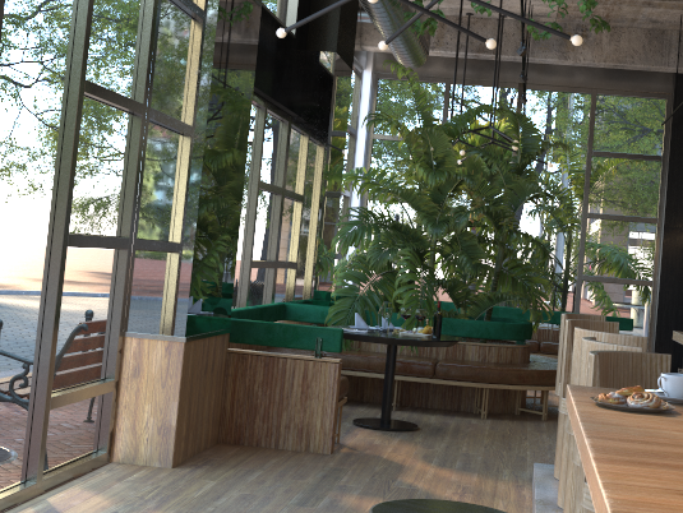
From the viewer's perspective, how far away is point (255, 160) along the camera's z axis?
32.5 ft

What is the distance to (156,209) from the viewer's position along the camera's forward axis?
274 inches

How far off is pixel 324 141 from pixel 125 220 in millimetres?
4194

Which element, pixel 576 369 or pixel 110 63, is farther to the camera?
pixel 110 63

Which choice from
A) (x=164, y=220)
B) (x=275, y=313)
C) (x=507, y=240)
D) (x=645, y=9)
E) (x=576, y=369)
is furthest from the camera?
(x=645, y=9)

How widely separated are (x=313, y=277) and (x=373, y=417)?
1.86 m

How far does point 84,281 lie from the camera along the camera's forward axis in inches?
254

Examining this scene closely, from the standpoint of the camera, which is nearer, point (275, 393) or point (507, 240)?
point (275, 393)

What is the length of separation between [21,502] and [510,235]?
644 cm

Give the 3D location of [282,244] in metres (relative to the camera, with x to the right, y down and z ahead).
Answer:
(-0.55, -0.12, 10.92)

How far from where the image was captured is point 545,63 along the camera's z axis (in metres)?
14.1

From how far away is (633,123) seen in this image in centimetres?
1452

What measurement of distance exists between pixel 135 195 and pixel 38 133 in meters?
1.31

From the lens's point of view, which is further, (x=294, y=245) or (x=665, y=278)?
(x=665, y=278)

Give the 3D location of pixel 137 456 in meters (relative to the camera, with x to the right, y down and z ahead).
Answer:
(-1.21, 1.19, 6.95)

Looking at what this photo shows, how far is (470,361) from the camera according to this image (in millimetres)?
10389

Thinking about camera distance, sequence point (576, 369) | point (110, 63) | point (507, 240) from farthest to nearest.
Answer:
point (507, 240) > point (110, 63) > point (576, 369)

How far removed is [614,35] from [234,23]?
770 centimetres

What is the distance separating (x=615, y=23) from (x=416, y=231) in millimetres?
4232

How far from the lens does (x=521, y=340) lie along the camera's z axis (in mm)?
10703

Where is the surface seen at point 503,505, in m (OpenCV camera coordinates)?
(0.94, 1.43, 6.55)

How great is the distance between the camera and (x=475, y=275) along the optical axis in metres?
10.5

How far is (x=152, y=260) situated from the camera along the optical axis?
22.8 feet
